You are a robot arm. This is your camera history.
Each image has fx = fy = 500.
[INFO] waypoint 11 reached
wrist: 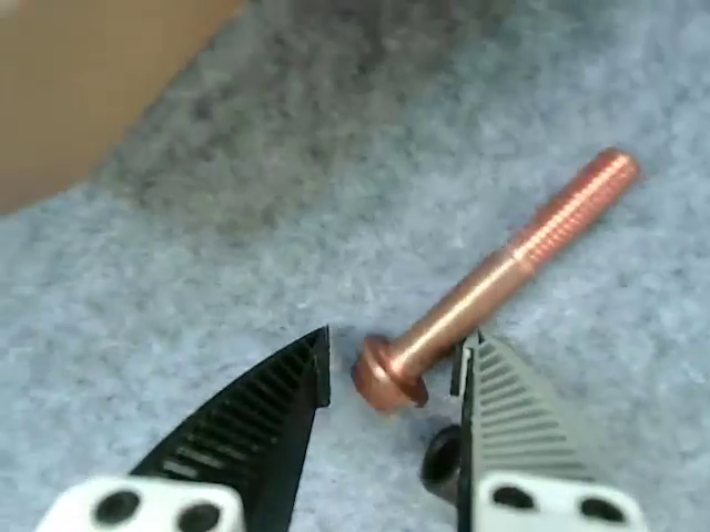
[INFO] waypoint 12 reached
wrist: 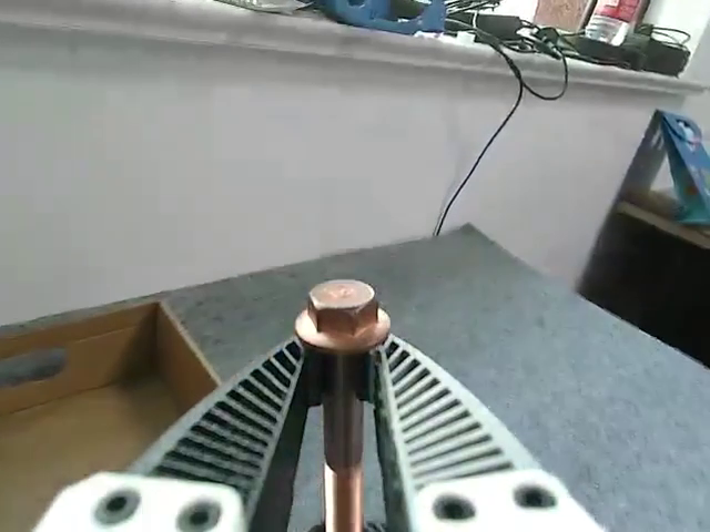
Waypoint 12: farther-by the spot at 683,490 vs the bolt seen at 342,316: 302 mm
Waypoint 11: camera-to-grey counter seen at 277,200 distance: 112 mm
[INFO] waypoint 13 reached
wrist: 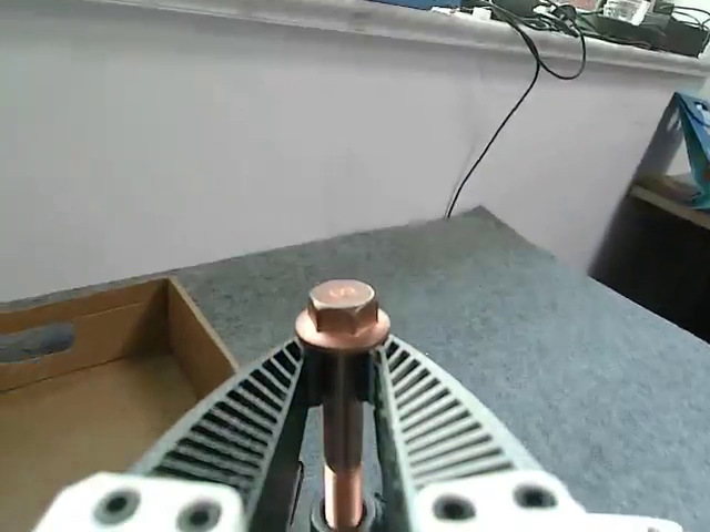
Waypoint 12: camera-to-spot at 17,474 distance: 293 mm
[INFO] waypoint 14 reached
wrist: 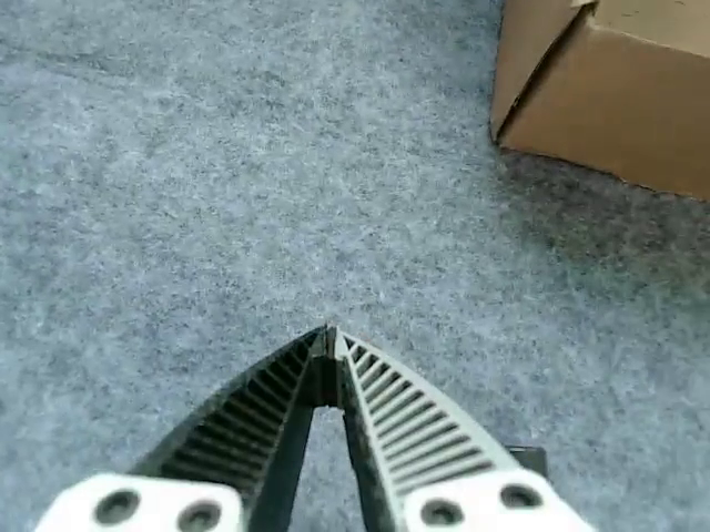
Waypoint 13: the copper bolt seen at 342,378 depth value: 115 mm
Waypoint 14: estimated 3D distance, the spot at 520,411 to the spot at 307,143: 105 mm
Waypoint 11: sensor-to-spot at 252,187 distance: 111 mm
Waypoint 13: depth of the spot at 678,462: 419 mm
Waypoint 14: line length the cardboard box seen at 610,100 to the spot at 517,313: 69 mm
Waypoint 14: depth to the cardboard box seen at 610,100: 147 mm
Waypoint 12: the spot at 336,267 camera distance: 595 mm
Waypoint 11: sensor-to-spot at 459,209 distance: 112 mm
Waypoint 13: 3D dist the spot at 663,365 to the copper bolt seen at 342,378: 543 mm
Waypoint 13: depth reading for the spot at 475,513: 69 mm
